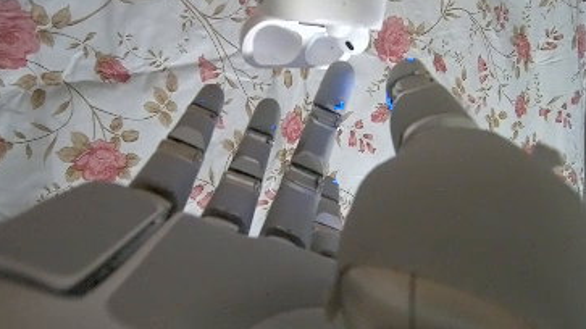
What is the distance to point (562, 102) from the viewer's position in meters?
0.854

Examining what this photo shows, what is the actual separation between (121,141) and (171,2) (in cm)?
19.4

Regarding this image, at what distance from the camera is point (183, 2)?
20.34 inches

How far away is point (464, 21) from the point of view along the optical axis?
0.727 m

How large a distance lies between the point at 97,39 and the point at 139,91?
7.8 centimetres

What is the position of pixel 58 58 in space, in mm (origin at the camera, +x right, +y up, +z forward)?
(-300, 126, 475)

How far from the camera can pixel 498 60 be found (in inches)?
30.48

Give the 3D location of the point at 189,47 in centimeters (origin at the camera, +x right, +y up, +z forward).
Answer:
(-15.0, 15.9, 53.0)

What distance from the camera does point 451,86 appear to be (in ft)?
2.382

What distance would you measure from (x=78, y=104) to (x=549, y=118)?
38.81 inches

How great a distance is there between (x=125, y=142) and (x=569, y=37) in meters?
0.995

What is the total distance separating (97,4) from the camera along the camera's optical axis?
0.480m

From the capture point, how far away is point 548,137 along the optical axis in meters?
0.852

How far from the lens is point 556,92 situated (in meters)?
0.845

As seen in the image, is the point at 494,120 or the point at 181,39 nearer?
the point at 181,39

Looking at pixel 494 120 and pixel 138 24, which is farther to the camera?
pixel 494 120

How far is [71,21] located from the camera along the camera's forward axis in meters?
0.472

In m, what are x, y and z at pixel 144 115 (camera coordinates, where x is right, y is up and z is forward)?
(-0.209, 0.065, 0.519)

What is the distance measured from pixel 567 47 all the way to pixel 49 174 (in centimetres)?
108.3

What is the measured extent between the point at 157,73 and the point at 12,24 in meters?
0.167
